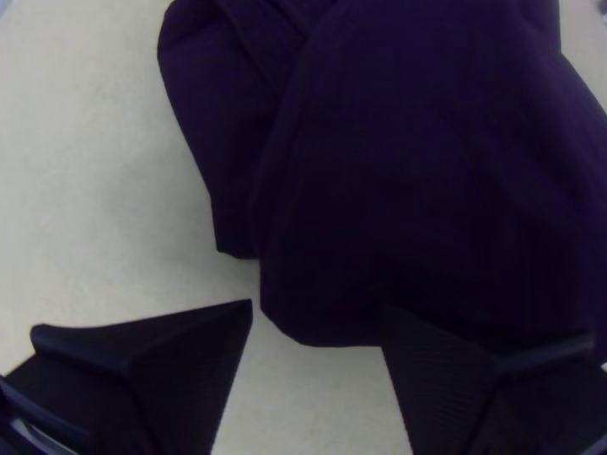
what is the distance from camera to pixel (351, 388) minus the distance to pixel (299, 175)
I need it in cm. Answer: The gap is 3.7 centimetres.
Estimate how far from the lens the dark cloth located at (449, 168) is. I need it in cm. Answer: Looks like 10.8 centimetres.
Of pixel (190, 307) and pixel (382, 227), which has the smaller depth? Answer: Going with pixel (382, 227).
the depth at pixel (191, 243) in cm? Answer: Its depth is about 13.6 centimetres.
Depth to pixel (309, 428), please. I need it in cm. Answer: Maybe 14.2 centimetres.
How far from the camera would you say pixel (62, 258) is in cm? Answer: I'd say 13.3 centimetres.
